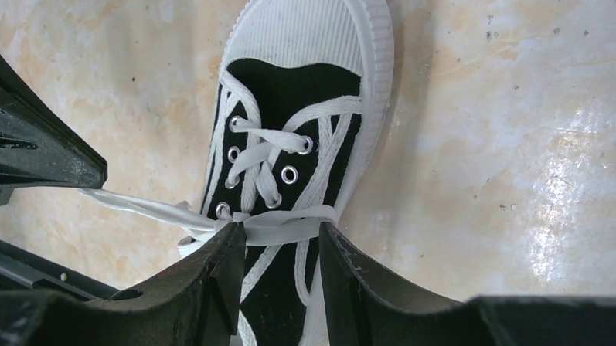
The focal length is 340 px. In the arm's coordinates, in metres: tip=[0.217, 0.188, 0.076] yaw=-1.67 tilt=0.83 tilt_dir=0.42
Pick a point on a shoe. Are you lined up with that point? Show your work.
Shoe: pixel (308, 65)
Spot straight below the gripper: (279, 229)
Gap right in the picture ≈ 0.004 m
Gap up in the picture ≈ 0.073 m
Picture right, in the arm's axes = (cos(yaw), sin(yaw)) = (cos(-1.67), sin(-1.67)) = (-0.099, -0.995)
Picture up, in the arm's axes = (-sin(yaw), cos(yaw)) = (0.995, -0.099)
Move = gap right · picture right + gap up · picture up = 0.004 · (-0.099, -0.995) + 0.073 · (0.995, -0.099) = (0.072, -0.011) m
Goal = tip + move = (0.217, 0.188) + (0.072, -0.011) = (0.289, 0.177) m
Distance to move = √(0.072² + (-0.011)²) = 0.073 m
Lined up (within 0.02 m)? 0.073 ≥ 0.02, so no
